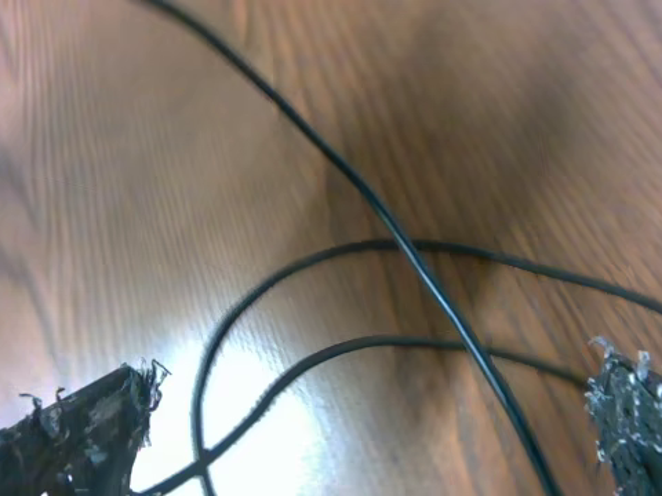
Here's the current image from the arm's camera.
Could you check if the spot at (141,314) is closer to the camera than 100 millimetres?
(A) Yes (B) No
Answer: B
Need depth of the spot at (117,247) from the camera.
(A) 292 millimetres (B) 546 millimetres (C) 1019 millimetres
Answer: A
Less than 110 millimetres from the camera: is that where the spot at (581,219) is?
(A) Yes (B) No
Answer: B
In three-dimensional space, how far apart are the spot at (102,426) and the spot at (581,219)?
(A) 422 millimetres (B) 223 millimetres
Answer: B
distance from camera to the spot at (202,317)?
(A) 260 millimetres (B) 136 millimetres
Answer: A
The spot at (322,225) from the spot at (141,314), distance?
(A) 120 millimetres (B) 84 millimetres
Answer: A
